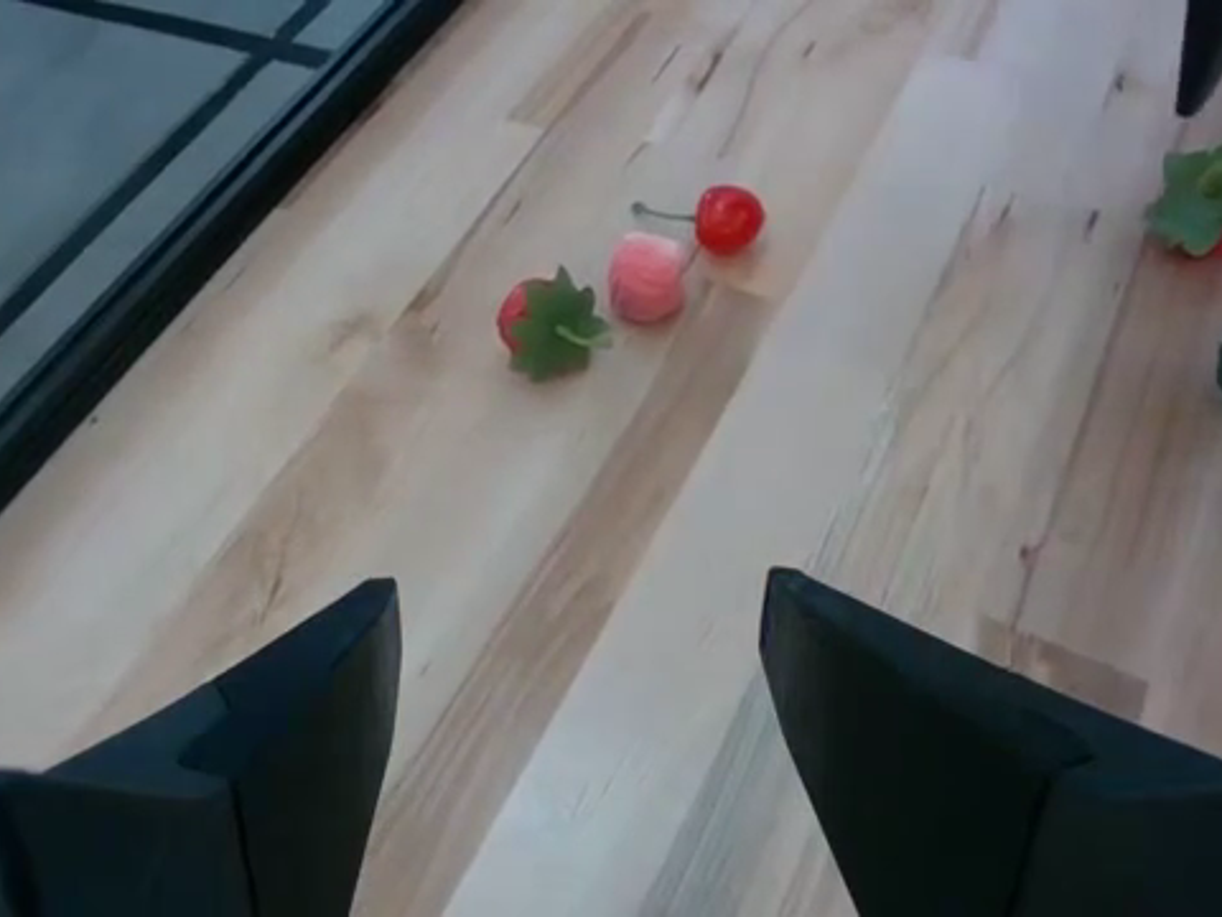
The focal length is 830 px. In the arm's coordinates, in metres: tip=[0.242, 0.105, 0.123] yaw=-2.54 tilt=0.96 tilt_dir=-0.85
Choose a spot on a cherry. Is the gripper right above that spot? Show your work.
Cherry: at (726, 217)
Going straight down, the gripper lands at: (621, 822)
Offset right in the picture ≈ 0.054 m
Offset up in the picture ≈ 0.196 m
Picture right, in the arm's axes = (cos(yaw), sin(yaw)) = (cos(-2.54), sin(-2.54)) = (-0.824, -0.566)
Picture up, in the arm's axes = (-sin(yaw), cos(yaw)) = (0.566, -0.824)
Move = offset right × picture right + offset up × picture up = 0.054 × (-0.824, -0.566) + 0.196 × (0.566, -0.824) = (0.066, -0.192) m
New position = tip + move = (0.242, 0.105) + (0.066, -0.192) = (0.308, -0.087) m
Length of the move = √(0.066² + (-0.192)²) = 0.203 m
Lined up (within 0.02 m)? 0.203 ≥ 0.02, so no
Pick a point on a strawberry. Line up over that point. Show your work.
Strawberry: at (551, 322)
Going straight down, the gripper lands at: (621, 822)
Offset right in the picture ≈ -0.010 m
Offset up in the picture ≈ 0.152 m
Picture right, in the arm's axes = (cos(yaw), sin(yaw)) = (cos(-2.54), sin(-2.54)) = (-0.824, -0.566)
Picture up, in the arm's axes = (-sin(yaw), cos(yaw)) = (0.566, -0.824)
Move = offset right × picture right + offset up × picture up = -0.010 × (-0.824, -0.566) + 0.152 × (0.566, -0.824) = (0.094, -0.120) m
New position = tip + move = (0.242, 0.105) + (0.094, -0.120) = (0.336, -0.015) m
Length of the move = √(0.094² + (-0.120)²) = 0.152 m
Already lined up (within 0.02 m)? 0.152 ≥ 0.02, so no
